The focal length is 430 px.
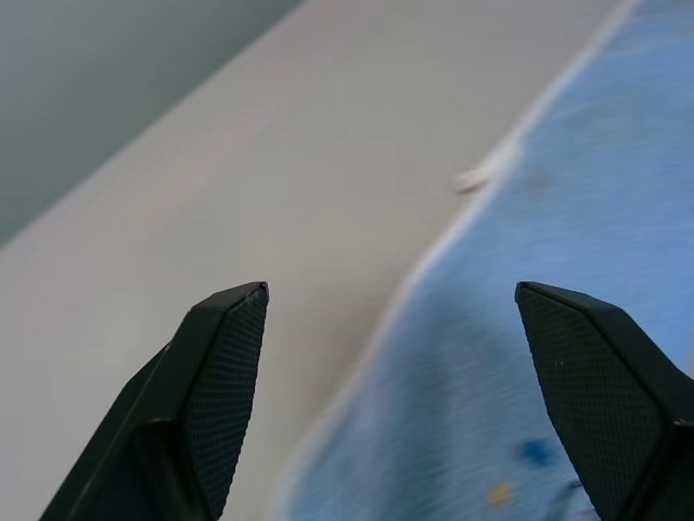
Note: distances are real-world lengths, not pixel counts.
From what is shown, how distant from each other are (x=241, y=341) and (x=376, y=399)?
0.11 m

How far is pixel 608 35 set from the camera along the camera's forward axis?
287mm

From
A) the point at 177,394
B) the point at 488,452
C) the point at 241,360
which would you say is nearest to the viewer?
the point at 177,394

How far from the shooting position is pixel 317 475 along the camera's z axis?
172 millimetres

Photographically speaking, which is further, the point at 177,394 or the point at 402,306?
the point at 402,306

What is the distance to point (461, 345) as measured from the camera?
0.18 meters

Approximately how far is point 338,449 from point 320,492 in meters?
0.02

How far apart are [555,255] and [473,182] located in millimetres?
69

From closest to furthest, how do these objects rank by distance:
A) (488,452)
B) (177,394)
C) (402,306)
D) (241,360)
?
(177,394) < (241,360) < (488,452) < (402,306)

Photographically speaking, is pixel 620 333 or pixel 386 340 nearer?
pixel 620 333

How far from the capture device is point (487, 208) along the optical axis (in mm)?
228

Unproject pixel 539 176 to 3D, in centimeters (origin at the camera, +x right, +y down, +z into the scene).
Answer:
(10.3, -4.6, 22.9)

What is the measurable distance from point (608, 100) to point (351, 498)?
251mm

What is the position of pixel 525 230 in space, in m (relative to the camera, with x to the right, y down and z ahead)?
(0.088, -0.016, 0.211)

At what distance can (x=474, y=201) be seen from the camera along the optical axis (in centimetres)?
23.5

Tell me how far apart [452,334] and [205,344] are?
0.459 feet

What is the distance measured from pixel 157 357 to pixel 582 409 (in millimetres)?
74

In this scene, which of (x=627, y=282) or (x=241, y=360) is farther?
(x=627, y=282)

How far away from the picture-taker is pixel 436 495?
0.15 metres

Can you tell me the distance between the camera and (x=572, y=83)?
0.27m

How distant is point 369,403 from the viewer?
18.3 cm

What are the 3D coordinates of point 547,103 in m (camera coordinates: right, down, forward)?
(0.125, -0.099, 0.264)

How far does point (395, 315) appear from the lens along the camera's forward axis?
0.20m
